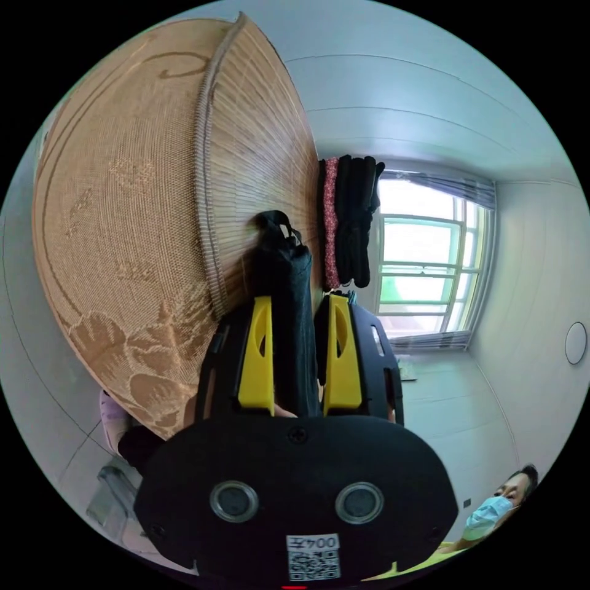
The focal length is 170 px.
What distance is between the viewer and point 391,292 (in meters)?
2.69

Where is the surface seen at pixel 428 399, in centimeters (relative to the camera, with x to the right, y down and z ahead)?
(195.2, 147.1, 187.3)

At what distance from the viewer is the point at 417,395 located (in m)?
1.99

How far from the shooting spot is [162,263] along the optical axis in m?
0.10

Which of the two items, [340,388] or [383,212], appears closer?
[340,388]

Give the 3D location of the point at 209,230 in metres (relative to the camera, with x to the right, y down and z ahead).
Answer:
(-0.063, -0.050, 0.111)

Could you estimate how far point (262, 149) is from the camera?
0.525 ft

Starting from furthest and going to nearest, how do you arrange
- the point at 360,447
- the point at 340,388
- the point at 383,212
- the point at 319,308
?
the point at 383,212
the point at 319,308
the point at 340,388
the point at 360,447

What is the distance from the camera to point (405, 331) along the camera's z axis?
2936 mm

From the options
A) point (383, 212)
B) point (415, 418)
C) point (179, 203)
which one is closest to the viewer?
point (179, 203)

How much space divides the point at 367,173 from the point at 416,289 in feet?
8.83

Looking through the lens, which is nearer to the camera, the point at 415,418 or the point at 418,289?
the point at 415,418

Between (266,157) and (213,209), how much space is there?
131 millimetres

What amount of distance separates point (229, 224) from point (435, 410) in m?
3.00

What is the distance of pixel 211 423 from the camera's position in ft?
0.15

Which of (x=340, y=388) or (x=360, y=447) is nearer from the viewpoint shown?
(x=360, y=447)

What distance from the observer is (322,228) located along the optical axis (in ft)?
2.48

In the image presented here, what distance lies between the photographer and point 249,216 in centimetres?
16.3

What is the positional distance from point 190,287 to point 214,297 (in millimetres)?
20

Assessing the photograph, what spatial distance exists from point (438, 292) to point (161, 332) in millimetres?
3513

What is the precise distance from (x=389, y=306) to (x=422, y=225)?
57.44 inches

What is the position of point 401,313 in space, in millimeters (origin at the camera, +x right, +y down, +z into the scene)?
(1886, 235, 2781)

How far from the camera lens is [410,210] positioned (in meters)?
2.06
